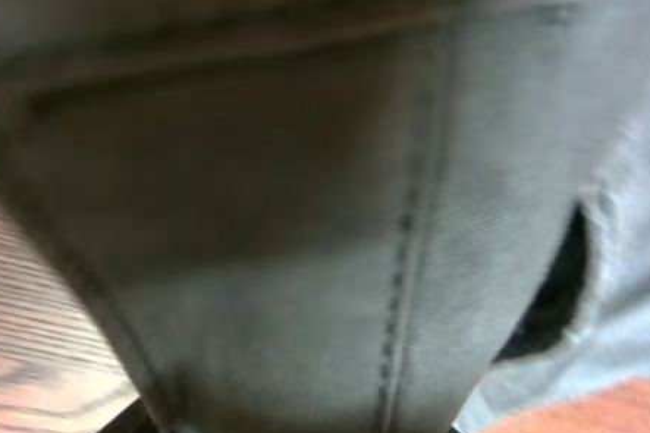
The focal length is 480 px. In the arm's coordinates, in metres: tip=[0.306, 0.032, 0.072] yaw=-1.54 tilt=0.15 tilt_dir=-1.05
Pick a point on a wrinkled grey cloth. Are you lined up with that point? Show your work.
Wrinkled grey cloth: at (292, 153)
Spot straight below the gripper: (255, 245)
Gap right in the image ~ 0.011 m
Gap up in the image ~ 0.036 m
Image right, in the arm's axes = (cos(yaw), sin(yaw)) = (cos(-1.54), sin(-1.54)) = (0.031, -1.000)
Image up, in the arm's axes = (-sin(yaw), cos(yaw)) = (1.000, 0.031)
Move = gap right * image right + gap up * image up = 0.011 * (0.031, -1.000) + 0.036 * (1.000, 0.031) = (0.036, -0.010) m
Target = tip + move = (0.306, 0.032) + (0.036, -0.010) = (0.342, 0.022) m
Distance to move = sqrt(0.036**2 + (-0.010)**2) = 0.037 m
Lined up (within 0.02 m)? 0.037 >= 0.02, so no
